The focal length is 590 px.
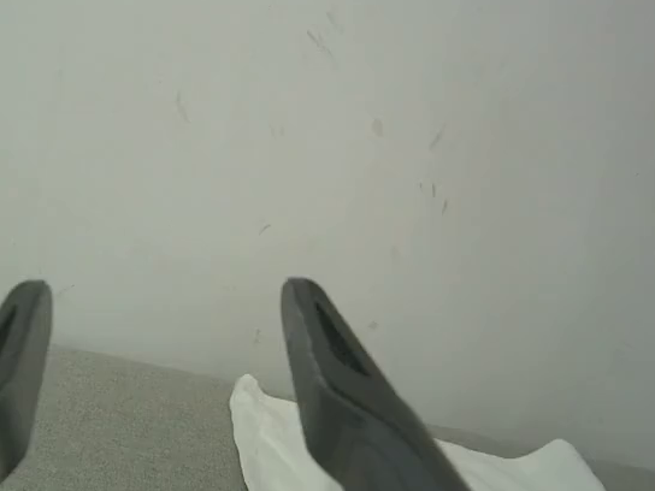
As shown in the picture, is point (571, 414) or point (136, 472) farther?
point (571, 414)

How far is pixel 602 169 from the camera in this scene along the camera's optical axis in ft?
2.32

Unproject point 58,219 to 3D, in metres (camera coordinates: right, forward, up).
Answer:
(-0.287, 0.598, 0.026)

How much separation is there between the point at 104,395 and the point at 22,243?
0.24 metres

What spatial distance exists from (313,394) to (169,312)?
59.6 cm

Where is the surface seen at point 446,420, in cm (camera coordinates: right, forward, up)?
(13.5, 77.4, -20.9)

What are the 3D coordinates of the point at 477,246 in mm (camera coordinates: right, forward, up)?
(158, 707, 1)

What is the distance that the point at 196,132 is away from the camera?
1.971 feet

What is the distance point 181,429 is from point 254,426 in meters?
0.06

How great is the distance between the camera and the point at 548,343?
76.8cm

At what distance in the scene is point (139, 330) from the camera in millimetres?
657

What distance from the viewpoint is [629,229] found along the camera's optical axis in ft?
2.42

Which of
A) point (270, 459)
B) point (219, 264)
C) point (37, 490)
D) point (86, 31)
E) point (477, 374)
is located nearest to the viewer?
point (37, 490)

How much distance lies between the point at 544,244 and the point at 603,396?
0.22 m

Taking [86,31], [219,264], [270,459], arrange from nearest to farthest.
[270,459] → [86,31] → [219,264]

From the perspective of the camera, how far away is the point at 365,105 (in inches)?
24.79

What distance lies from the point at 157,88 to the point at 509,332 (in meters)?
0.48

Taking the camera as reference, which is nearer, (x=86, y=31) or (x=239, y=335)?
(x=86, y=31)

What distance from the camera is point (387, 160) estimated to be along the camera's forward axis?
65.4 cm

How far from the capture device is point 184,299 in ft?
2.15

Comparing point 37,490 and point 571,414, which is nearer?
point 37,490

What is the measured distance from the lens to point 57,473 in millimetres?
343

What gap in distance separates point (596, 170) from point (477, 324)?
209 mm
